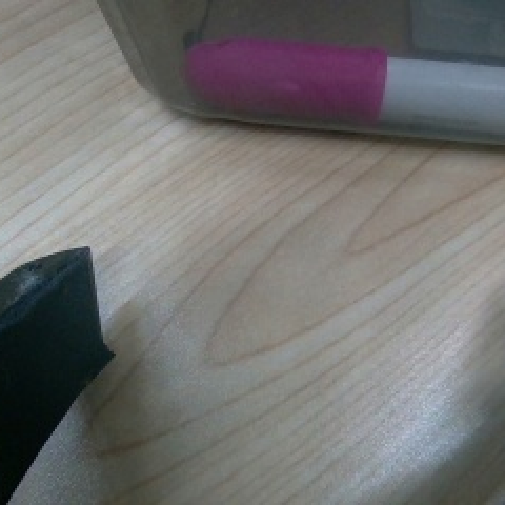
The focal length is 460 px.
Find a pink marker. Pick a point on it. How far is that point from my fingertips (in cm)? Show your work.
Where the fingertips would meet: at (318, 283), depth ~ 11.4 cm
Pink marker: at (266, 78), depth ~ 10.5 cm
Ahead = object depth - fingertip depth = 10.5 - 11.4 = -0.9 cm
Right of the fingertips ~ -1.3 cm
Down from the fingertips ~ -4.8 cm
Distance = sqrt(ahead**2 + right**2 + down**2) = sqrt((-0.9)**2 + (-1.3)**2 + (-4.8)**2) = 5.1 cm
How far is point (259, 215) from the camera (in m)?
0.11
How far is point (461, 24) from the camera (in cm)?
9.6
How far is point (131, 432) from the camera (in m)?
0.09
